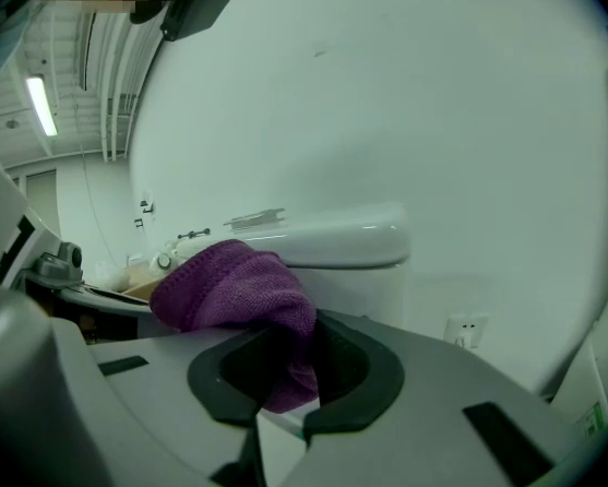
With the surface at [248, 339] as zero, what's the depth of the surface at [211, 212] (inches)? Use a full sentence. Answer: In this image, the surface at [211, 212] is behind the surface at [248, 339] by roughly 20 inches.
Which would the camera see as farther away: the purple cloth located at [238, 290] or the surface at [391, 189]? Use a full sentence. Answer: Ranking the purple cloth located at [238, 290] and the surface at [391, 189] by depth, the farther comes out as the surface at [391, 189].
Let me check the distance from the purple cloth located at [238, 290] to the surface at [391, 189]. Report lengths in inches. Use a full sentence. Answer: The estimated distance from the surface at [391, 189] to the purple cloth located at [238, 290] is 10 inches.
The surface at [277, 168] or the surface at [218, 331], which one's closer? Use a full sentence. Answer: Of the surface at [218, 331] and the surface at [277, 168], the shallower in depth is the surface at [218, 331].
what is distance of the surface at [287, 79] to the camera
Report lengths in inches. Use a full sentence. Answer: By my estimate, the surface at [287, 79] is 11 inches from the camera.
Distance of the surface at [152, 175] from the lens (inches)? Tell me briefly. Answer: The surface at [152, 175] sits 40 inches from the camera.
